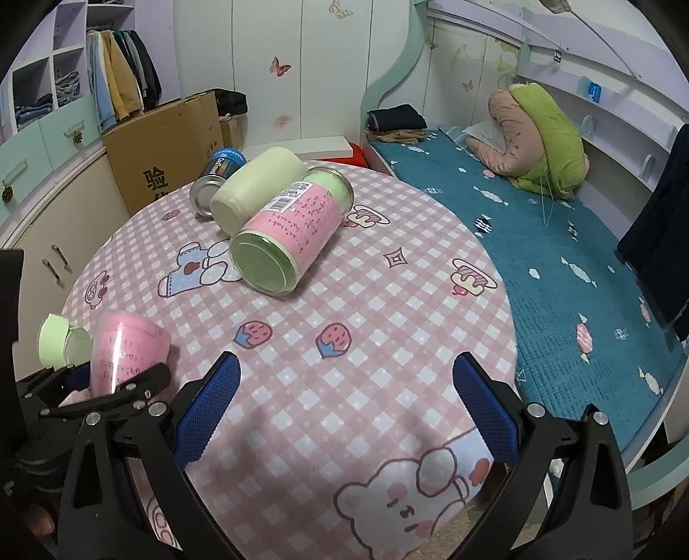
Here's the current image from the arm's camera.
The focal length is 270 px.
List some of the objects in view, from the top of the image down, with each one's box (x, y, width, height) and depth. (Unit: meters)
1. black folded clothing: [212, 88, 36, 29], 1.081 m
2. cardboard box: [103, 93, 120, 123], 0.741 m
3. black folded clothing: [367, 104, 60, 29], 1.262 m
4. cardboard box: [220, 115, 24, 34], 1.111 m
5. light green roll: [210, 147, 97, 89], 0.256 m
6. blue black can: [189, 148, 58, 70], 0.309 m
7. pink labeled jar: [230, 168, 124, 128], 0.193 m

